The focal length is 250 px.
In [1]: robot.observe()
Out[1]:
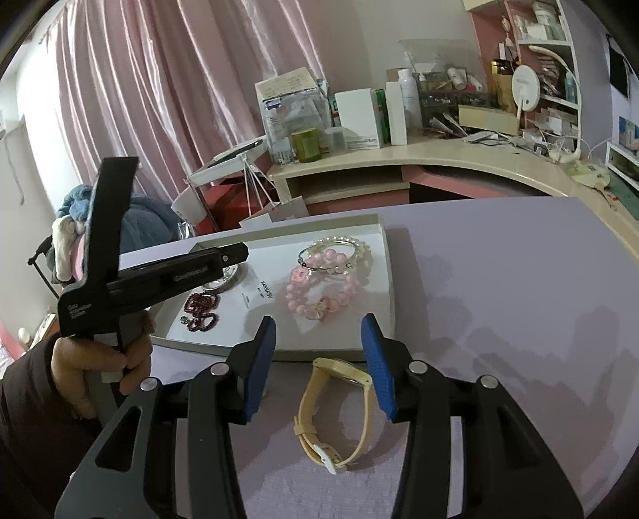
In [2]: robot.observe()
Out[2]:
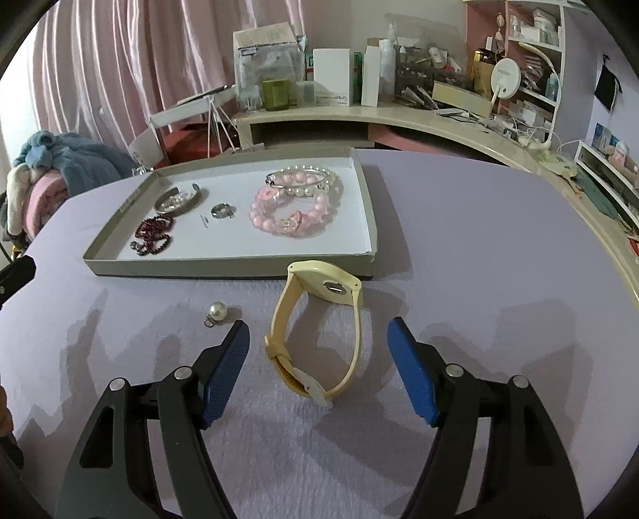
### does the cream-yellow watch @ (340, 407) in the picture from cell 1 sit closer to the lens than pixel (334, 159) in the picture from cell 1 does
Yes.

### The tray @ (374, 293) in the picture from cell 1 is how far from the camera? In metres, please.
0.241 meters.

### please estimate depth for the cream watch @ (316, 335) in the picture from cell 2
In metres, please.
0.151 meters.

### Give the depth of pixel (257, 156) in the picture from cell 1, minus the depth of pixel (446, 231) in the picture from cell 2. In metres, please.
0.453 meters.

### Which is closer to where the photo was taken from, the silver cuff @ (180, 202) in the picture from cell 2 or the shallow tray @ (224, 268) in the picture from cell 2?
The shallow tray.

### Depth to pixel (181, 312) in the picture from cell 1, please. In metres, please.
0.292 meters.

